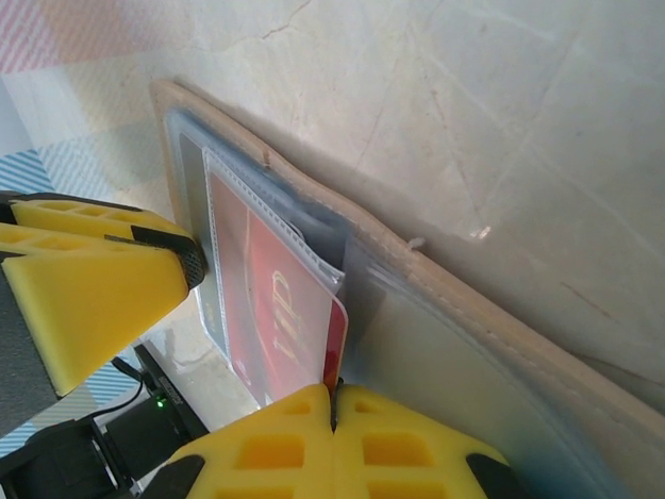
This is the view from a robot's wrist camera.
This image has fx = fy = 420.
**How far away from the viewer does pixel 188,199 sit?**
~5.1in

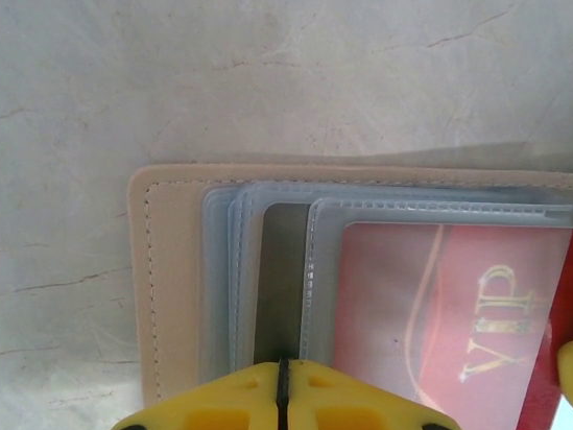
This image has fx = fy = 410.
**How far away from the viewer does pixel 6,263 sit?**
~3.2in

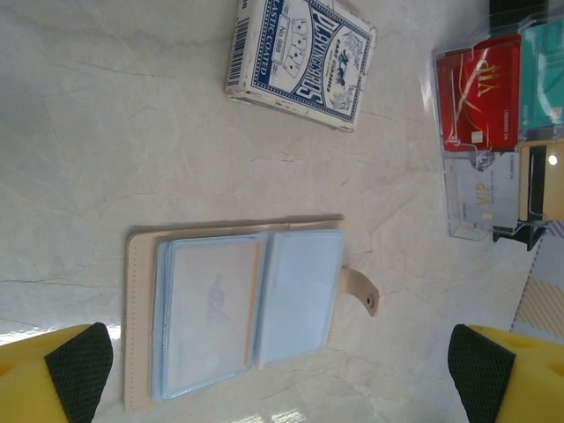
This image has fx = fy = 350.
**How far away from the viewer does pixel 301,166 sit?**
~9.0in

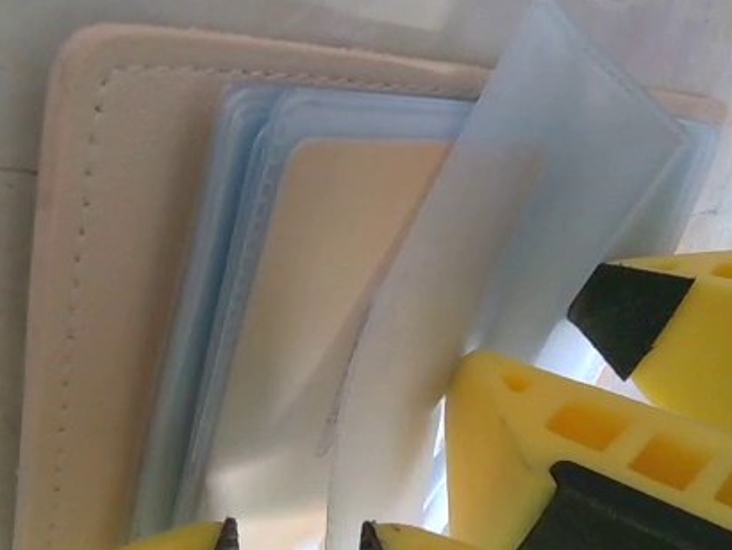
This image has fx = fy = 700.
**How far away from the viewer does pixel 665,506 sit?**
~3.5in

